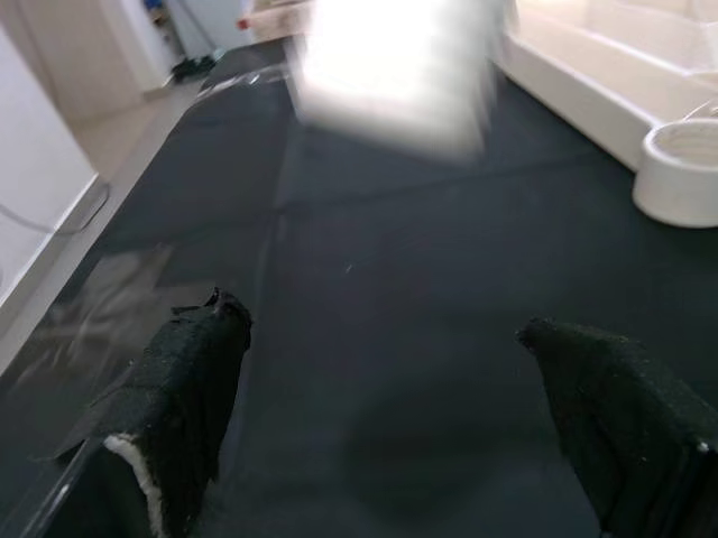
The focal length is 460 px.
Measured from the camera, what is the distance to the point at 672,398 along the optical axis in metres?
0.065

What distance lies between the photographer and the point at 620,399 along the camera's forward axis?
0.071 m

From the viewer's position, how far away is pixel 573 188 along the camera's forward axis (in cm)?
32.2

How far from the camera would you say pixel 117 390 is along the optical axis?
6.4 centimetres

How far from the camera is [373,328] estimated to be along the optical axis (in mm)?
265

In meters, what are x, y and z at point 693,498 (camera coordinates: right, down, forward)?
(0.044, 0.030, 0.060)

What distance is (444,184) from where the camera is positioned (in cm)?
36.5

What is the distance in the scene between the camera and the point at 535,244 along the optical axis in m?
0.290

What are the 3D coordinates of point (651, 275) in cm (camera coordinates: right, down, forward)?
(16.0, 0.3, 24.8)

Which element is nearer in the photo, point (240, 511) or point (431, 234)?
point (240, 511)

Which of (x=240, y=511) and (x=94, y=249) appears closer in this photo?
(x=240, y=511)

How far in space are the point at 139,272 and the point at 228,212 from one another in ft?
0.299

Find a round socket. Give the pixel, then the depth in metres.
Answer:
(683, 174), 0.257 metres

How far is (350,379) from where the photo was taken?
9.44 inches

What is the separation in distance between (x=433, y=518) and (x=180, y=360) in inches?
5.83

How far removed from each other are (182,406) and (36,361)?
1.035ft

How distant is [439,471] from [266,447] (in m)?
0.083

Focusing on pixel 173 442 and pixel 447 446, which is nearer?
pixel 173 442
